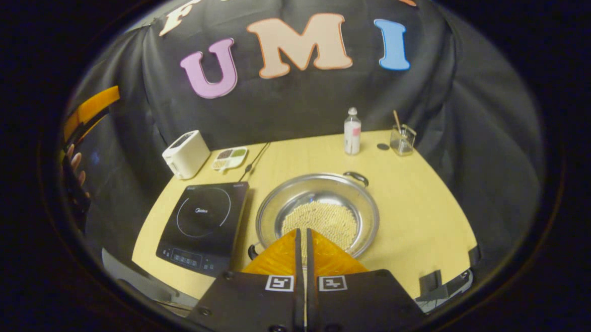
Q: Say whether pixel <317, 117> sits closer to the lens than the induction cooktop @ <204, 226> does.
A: No.
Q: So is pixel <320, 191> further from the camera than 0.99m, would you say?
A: No.
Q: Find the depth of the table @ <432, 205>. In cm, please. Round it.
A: Roughly 33cm.
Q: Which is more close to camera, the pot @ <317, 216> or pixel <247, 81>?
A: The pot @ <317, 216>.
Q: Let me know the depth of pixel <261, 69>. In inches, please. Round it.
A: Roughly 20in.
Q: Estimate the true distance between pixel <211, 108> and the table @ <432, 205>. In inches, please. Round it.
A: Roughly 37in.
